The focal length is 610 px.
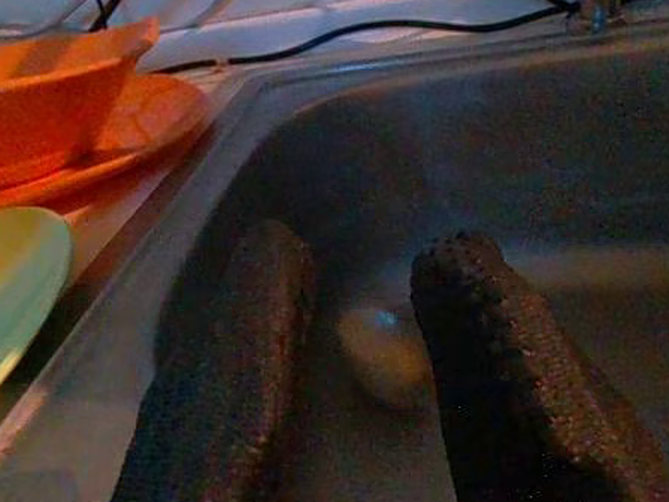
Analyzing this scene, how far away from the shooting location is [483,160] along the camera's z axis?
40.1cm

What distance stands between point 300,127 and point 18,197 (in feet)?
0.535

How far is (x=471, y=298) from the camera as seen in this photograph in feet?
0.263

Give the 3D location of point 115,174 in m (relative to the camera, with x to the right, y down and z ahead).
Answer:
(-0.110, -0.039, 0.297)

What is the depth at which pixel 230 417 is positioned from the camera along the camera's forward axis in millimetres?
61

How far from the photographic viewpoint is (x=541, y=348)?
0.227ft

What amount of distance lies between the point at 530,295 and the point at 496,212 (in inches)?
13.77

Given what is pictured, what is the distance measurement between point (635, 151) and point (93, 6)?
41.5 centimetres

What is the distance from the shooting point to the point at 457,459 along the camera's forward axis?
8.0 cm

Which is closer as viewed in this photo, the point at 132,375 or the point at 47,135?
the point at 132,375

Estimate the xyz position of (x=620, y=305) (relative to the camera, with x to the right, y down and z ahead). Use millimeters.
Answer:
(189, 36, 400)

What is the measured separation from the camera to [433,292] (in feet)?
0.303

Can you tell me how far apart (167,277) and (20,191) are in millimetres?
126

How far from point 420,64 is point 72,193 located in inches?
9.27

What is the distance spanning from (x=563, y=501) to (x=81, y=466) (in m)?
0.117

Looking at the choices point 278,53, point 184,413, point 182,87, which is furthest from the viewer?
point 278,53

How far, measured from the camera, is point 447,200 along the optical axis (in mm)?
416

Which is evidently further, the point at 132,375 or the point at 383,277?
the point at 383,277

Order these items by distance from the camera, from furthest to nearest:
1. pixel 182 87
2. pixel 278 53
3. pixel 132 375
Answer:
pixel 278 53
pixel 182 87
pixel 132 375

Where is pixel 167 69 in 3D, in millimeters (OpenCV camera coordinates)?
(-134, -146, 469)

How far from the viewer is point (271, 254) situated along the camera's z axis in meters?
0.085

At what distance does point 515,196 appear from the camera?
16.12 inches

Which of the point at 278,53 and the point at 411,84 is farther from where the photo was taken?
the point at 278,53
